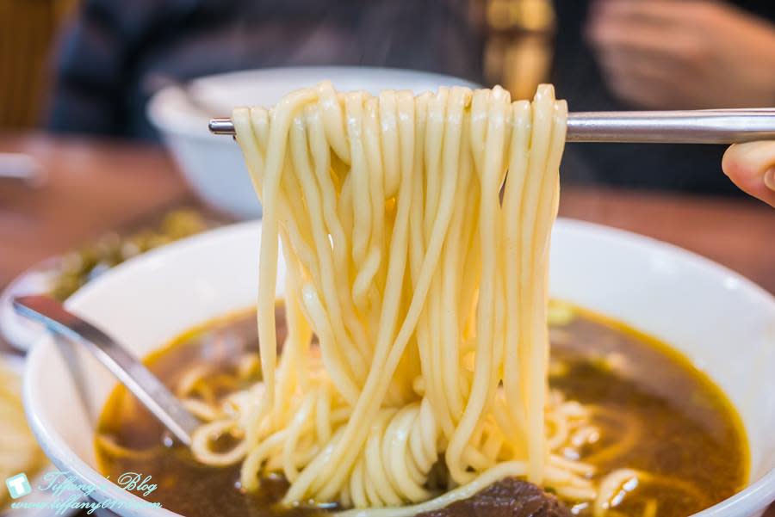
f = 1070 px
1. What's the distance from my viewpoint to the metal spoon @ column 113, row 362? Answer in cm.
34.8 cm.
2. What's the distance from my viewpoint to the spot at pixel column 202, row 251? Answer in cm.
41.8 cm.
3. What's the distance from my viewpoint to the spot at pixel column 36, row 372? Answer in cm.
33.5 cm.
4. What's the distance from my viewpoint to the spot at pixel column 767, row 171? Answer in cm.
29.5 cm.
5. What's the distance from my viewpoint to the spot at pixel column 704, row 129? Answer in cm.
29.4 cm.
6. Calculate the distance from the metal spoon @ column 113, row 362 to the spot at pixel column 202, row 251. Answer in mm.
Approximately 80 mm.
